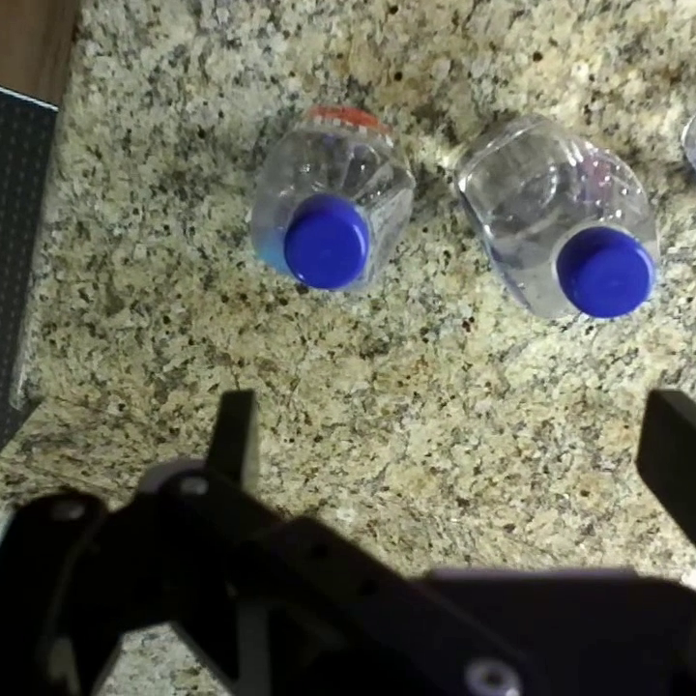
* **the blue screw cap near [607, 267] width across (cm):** 3
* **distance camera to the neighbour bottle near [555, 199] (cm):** 27
